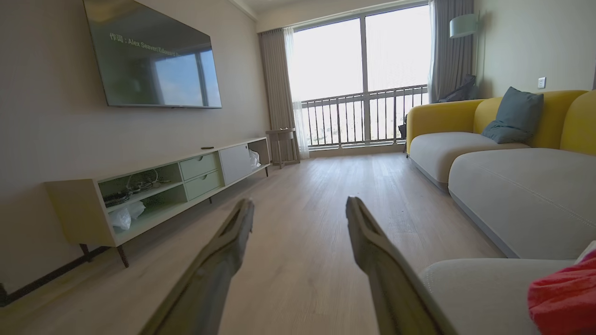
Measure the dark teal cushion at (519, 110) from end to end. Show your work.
Real span ≈ 32.6 cm
Edge pixels: (502, 143), (529, 92)
Apparent span = √((529 - 502)² + (143 - 92)²) = 58 px
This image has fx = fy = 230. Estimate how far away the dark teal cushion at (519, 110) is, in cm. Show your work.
Distance = focal length × real span / apparent span = 230 × 32.6 / 58 = 129.3 cm
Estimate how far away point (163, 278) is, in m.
1.071
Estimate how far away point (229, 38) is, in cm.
271.7
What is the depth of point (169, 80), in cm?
173.9
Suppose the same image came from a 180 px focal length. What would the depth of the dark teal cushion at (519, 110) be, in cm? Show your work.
Distance = focal length × real span / apparent span = 180 × 32.6 / 58 = 101.2 cm
